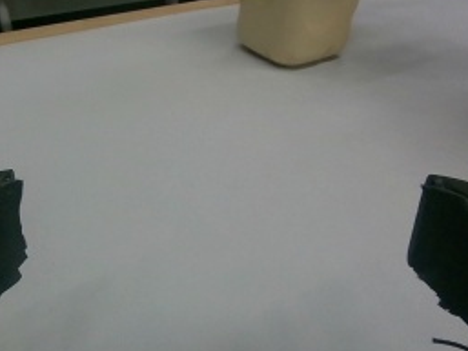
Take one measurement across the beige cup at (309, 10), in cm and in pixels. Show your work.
True size ≈ 9.9 cm
Opposite edges: (239, 10), (356, 10)
Size in pixels = 356 - 239 = 117 px
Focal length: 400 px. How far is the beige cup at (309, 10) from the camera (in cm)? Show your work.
Distance = focal length × true size / size in pixels = 400 × 9.9 / 117 = 33.8 cm
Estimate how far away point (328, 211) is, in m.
0.21
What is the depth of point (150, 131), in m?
0.27
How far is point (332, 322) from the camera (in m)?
0.16
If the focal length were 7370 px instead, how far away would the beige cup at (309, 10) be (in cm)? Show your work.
Distance = focal length × true size / size in pixels = 7370 × 9.9 / 117 = 623.6 cm
